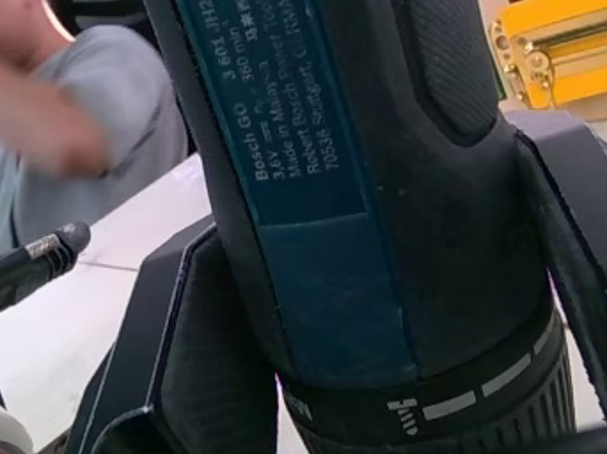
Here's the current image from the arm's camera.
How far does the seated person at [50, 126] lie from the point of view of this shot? 882 millimetres.
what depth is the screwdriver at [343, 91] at 64 millimetres.
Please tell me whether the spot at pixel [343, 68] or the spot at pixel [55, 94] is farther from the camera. The spot at pixel [55, 94].
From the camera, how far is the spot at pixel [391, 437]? 80 millimetres.
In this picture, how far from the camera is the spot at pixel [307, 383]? 80 millimetres.
